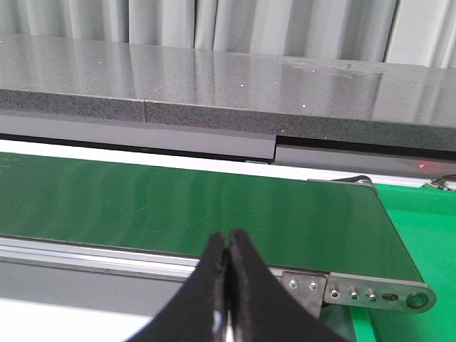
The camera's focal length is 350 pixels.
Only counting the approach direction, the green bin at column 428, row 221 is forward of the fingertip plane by 0.316 m.
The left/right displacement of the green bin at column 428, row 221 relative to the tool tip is 0.263 m to the right.
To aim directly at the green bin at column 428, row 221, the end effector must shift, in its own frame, down.
